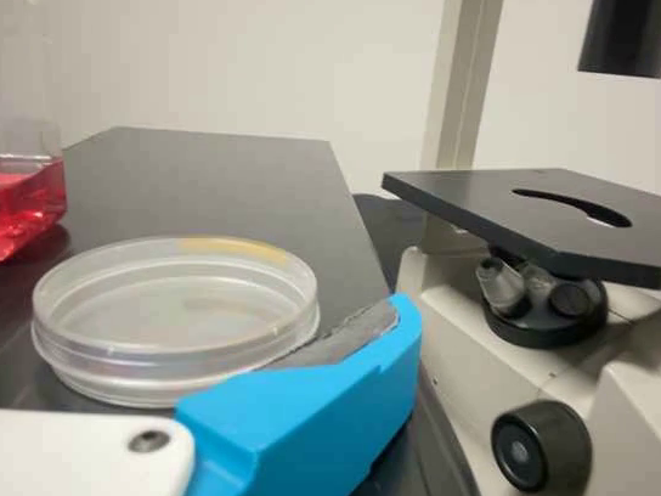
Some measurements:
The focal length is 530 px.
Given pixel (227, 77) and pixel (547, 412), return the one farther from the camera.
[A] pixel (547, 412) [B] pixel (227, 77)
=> [B] pixel (227, 77)
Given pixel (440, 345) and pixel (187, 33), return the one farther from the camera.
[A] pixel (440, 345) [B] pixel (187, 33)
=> [B] pixel (187, 33)
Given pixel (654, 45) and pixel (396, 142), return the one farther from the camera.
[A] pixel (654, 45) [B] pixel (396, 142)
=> [B] pixel (396, 142)
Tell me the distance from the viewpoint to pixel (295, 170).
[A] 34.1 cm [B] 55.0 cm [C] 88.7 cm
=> [B] 55.0 cm
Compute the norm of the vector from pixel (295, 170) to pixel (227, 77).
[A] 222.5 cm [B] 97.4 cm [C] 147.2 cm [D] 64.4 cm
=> [D] 64.4 cm
